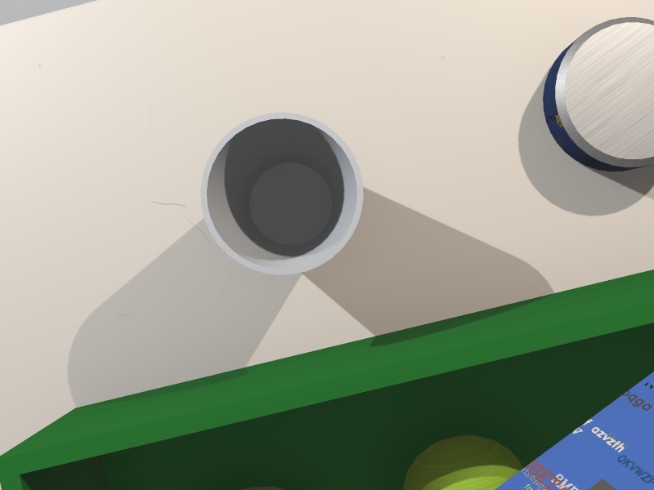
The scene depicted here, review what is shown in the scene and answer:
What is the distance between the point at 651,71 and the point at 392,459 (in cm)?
26.8

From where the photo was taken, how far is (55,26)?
0.496 metres

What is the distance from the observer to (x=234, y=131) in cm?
39.8

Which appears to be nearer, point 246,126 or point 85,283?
point 246,126

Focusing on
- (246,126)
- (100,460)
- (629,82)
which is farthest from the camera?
(100,460)

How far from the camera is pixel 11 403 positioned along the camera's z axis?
0.495m

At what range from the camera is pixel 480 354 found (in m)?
0.375

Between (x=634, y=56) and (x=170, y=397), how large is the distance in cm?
31.8

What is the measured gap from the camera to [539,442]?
0.492 m

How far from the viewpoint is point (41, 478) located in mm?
398

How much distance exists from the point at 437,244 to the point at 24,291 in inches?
9.84

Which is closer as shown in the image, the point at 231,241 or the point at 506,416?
the point at 231,241

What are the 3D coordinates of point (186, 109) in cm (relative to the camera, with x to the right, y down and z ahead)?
(-8.4, -8.2, 49.5)

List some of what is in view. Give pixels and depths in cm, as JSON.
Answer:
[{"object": "cup", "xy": [281, 193], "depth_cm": 49.1}]

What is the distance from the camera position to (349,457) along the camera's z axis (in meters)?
0.492

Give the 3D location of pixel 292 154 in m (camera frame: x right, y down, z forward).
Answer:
(-0.020, -0.052, 0.471)

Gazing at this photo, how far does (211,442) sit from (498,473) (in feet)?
0.558

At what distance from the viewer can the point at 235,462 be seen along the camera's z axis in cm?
49.2
